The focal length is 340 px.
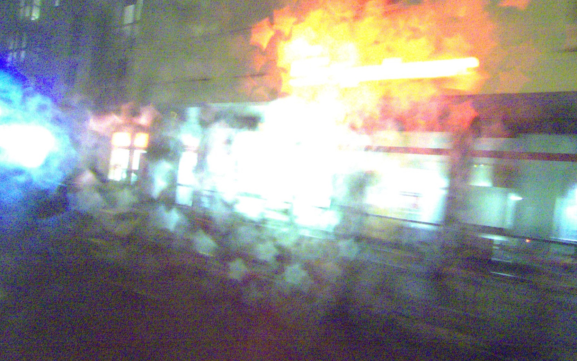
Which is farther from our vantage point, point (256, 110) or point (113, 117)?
point (113, 117)

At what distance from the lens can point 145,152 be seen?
52.2 ft

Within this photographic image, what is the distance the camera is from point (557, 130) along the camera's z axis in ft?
22.0

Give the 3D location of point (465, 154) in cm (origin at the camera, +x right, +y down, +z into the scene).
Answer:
(391, -56, 753)

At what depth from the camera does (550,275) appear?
3.63 m

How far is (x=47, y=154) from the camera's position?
1943cm

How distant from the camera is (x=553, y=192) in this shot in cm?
685

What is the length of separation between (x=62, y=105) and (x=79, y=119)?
2.12 meters

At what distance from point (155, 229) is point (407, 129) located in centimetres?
641

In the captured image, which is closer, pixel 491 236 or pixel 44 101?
pixel 491 236

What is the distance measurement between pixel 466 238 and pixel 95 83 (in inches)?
728

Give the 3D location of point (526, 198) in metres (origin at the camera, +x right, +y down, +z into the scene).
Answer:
(4.85, 0.35, 6.93)

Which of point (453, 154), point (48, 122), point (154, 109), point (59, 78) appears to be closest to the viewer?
point (453, 154)

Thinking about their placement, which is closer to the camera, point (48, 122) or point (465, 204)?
point (465, 204)

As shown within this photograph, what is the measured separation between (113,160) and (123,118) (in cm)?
259

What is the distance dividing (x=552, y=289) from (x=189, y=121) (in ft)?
38.3

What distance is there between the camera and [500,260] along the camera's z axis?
709 cm

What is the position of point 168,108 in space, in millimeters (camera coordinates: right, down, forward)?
(-3597, -2082, 10373)

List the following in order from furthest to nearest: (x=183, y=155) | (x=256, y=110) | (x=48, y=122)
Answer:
(x=48, y=122) → (x=183, y=155) → (x=256, y=110)

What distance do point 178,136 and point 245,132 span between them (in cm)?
531

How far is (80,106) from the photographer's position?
58.7 ft

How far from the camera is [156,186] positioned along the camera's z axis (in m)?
15.5

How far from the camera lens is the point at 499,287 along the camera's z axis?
6006mm
